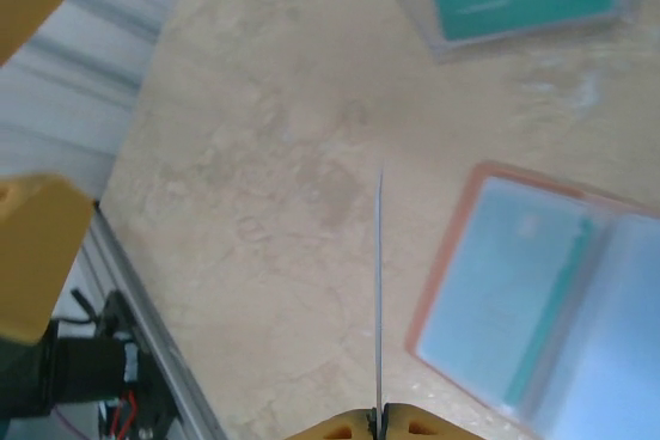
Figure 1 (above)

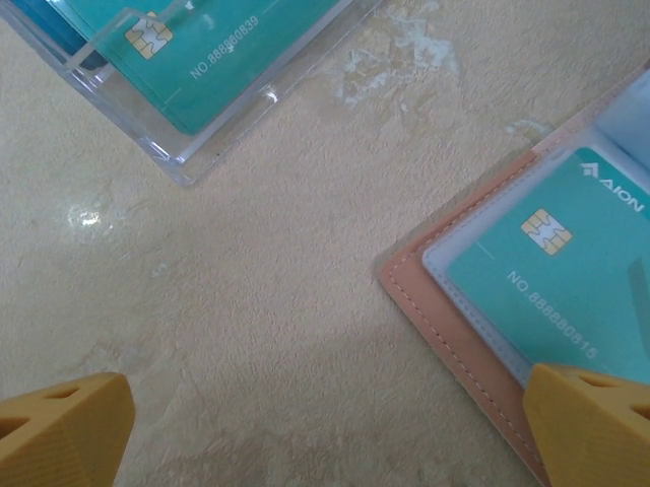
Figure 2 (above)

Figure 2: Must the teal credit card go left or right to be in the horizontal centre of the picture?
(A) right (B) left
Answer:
(B)
